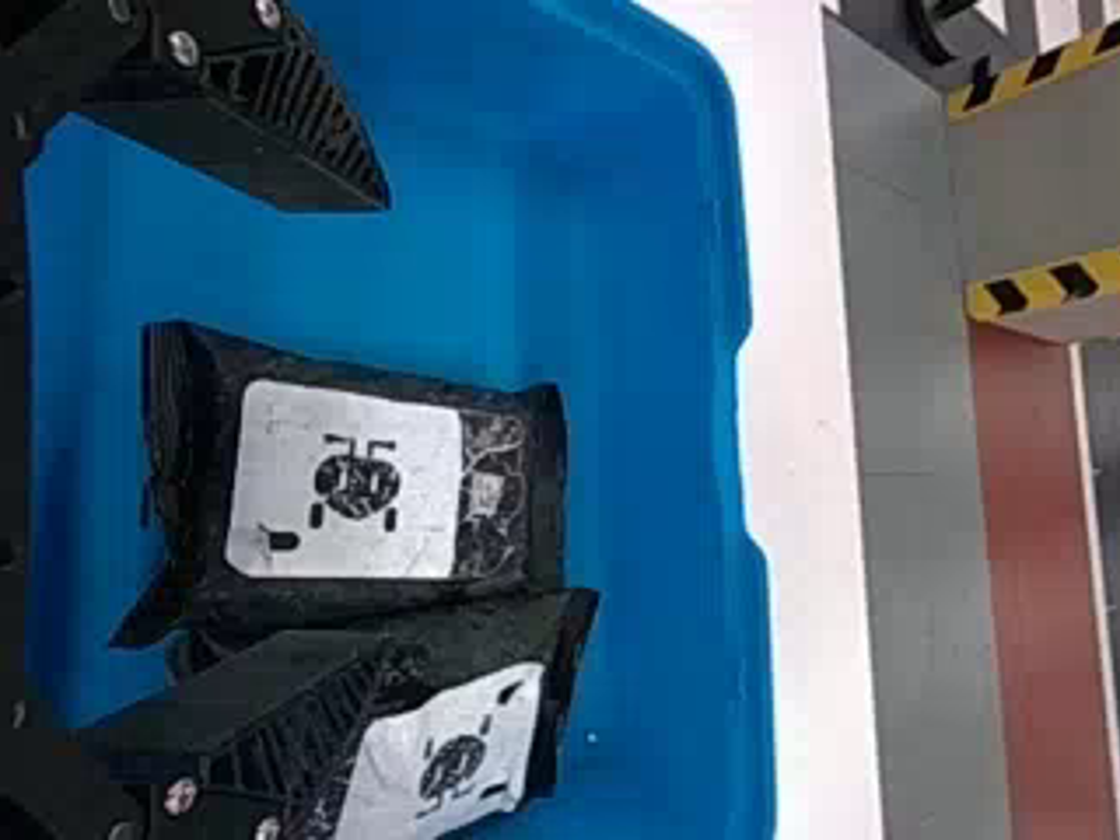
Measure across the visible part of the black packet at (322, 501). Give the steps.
Actual size ≈ 13.0 cm
Edges: (147, 484), (561, 526)
Apparent size = √((561 - 147)² + (526 - 484)²) = 416 px
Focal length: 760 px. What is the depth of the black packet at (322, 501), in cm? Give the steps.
Distance from the camera = focal length × actual size / apparent size = 760 × 13.0 / 416 = 23.8 cm
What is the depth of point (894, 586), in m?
1.840
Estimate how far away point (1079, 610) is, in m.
2.631
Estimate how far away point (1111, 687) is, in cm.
276.0
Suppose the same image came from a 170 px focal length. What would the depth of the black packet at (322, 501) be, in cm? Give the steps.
Distance from the camera = focal length × actual size / apparent size = 170 × 13.0 / 416 = 5.3 cm
